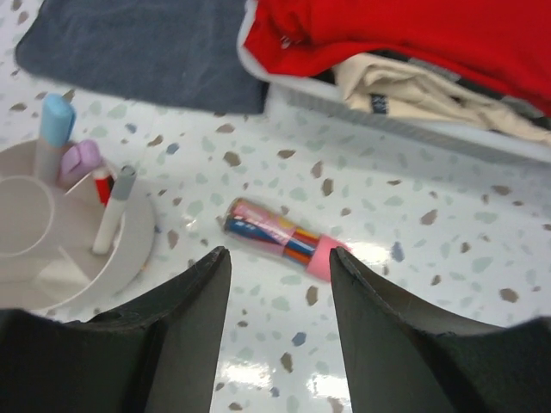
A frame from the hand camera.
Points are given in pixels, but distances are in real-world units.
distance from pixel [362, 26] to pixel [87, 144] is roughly 0.24 metres
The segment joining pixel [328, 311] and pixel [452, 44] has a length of 0.26 metres.
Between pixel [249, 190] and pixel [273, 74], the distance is 0.13 metres.
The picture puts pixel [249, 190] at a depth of 0.38 metres.
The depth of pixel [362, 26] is 0.25 metres.
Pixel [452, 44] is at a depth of 0.25 metres.
